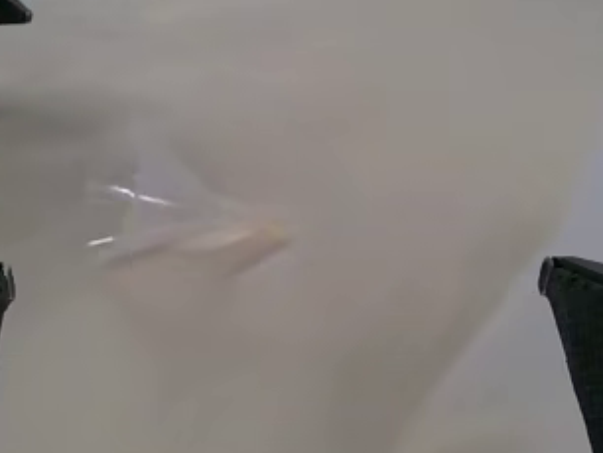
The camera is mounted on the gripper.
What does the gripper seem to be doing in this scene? It seems to be positioned over a pale surface near a clear object, perhaps to pick it up.
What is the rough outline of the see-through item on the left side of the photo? Roughly triangular or cone-like
For this image, determine the depth of the spot at (170, 219). A rough figure will do. I'd estimate 333 mm.
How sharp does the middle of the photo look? Blurry and out of focus
